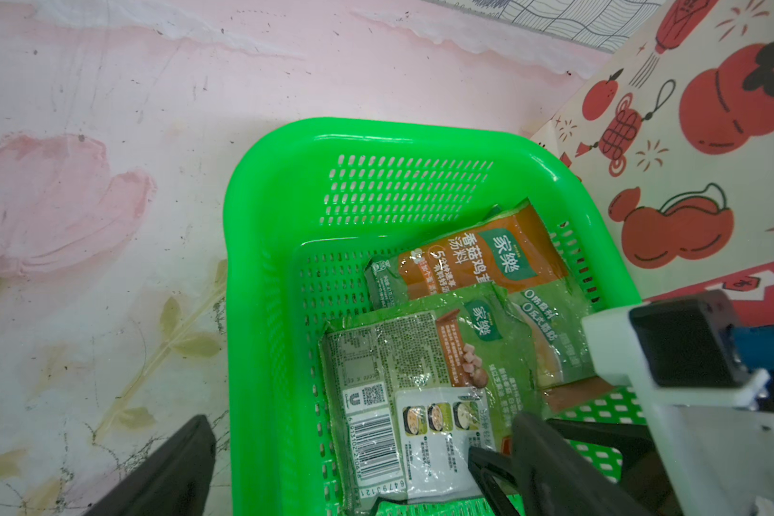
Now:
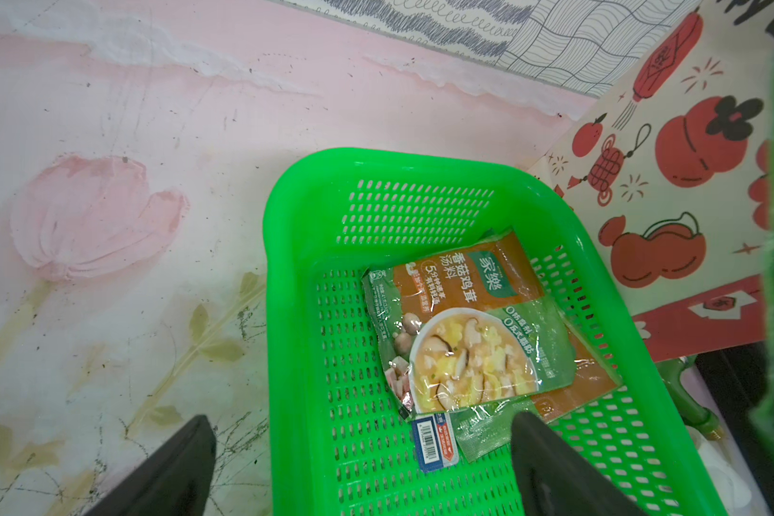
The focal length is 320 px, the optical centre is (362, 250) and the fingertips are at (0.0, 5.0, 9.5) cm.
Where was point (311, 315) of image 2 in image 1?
[293, 304]
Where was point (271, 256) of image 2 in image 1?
[231, 244]
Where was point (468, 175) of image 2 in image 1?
[463, 145]
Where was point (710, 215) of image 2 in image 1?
[740, 187]
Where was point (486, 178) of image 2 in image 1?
[483, 149]
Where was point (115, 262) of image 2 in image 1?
[74, 254]
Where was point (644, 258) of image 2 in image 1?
[660, 235]
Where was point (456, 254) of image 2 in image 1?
[466, 235]
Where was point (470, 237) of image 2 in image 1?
[472, 214]
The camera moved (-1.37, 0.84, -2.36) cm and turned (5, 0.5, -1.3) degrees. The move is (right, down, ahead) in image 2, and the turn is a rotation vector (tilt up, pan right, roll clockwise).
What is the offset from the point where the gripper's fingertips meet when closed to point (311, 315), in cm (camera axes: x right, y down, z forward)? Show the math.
Same point in image 1: (293, 304)
Lens distortion: small
With the camera's turn undone = (293, 304) rotated by (-5, -0.5, 1.3) degrees = (287, 332)
Parallax in x = 287 − 311 = -24 px
Pixels from centre = 287 − 362 = -75 px
Depth = (focal length × move right − pixels from centre × move ahead) ÷ parallax = (320 × (-1.37) − (-75) × (-2.36)) ÷ (-24) = (-438.4 − 177) ÷ (-24) = -615.4 ÷ (-24) = 25.6 cm
Right of the camera ≈ -4.1 cm
Down from the camera ≈ 4.8 cm
Offset = (right, down, depth) − fingertips = (-4.1, 4.8, 25.6) − (0.0, 5.0, 9.5) = (-4.1, -0.2, 16.1) cm
Between the fingers? no
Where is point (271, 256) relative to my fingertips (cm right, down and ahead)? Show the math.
Same point in image 1: (231, 244)
Lens distortion: small
With the camera's turn undone = (231, 244) rotated by (-5, -0.5, 1.3) degrees = (227, 269)
Parallax in x = 227 − 271 = -44 px
Pixels from centre = 227 − 362 = -135 px
Depth = (focal length × move right − pixels from centre × move ahead) ÷ parallax = (320 × (-1.37) − (-135) × (-2.36)) ÷ (-44) = (-438.4 − 318.6) ÷ (-44) = -757 ÷ (-44) = 17.2 cm
Right of the camera = (x − centre x) × depth ÷ focal length = (271 − 362) × 17.2 ÷ 320 = -4.9 cm
Down from the camera = (y − centre y) × depth ÷ focal length = (256 − 250) × 17.2 ÷ 320 = 0.3 cm
Offset = (right, down, depth) − fingertips = (-4.9, 0.3, 17.2) − (0.0, 5.0, 9.5) = (-4.9, -4.7, 7.7) cm
Between the fingers? no
